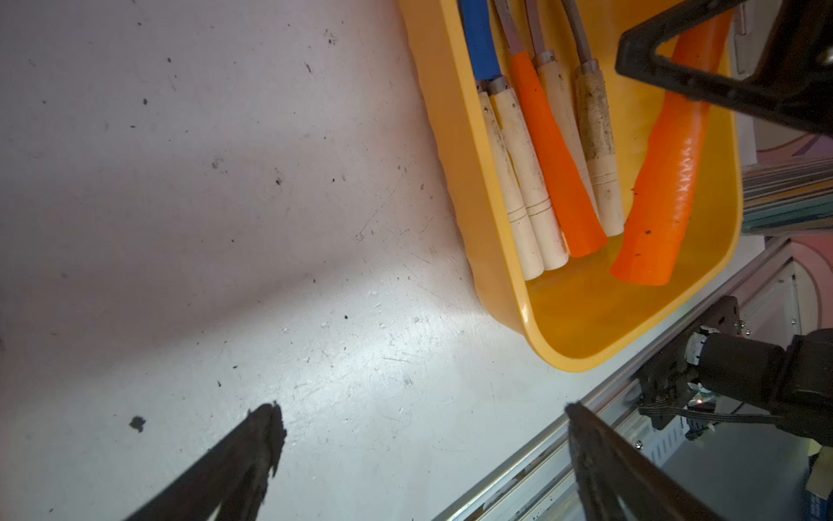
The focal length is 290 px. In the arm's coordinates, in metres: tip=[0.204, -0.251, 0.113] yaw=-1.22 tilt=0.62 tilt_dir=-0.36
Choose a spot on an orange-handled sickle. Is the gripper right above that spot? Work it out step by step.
Orange-handled sickle: at (666, 180)
Going straight down, the gripper lands at: (350, 339)
Offset right in the image ≈ 0.151 m
Offset up in the image ≈ 0.086 m
Image right, in the arm's axes = (cos(yaw), sin(yaw)) = (cos(-1.22), sin(-1.22)) = (0.344, -0.939)
Image up, in the arm's axes = (-sin(yaw), cos(yaw)) = (0.939, 0.344)
Move = offset right × image right + offset up × image up = 0.151 × (0.344, -0.939) + 0.086 × (0.939, 0.344) = (0.133, -0.112) m
Target = tip + move = (0.204, -0.251) + (0.133, -0.112) = (0.337, -0.363) m
Length of the move = √(0.133² + (-0.112)²) = 0.174 m
Lined up (within 0.02 m)? 0.174 ≥ 0.02, so no
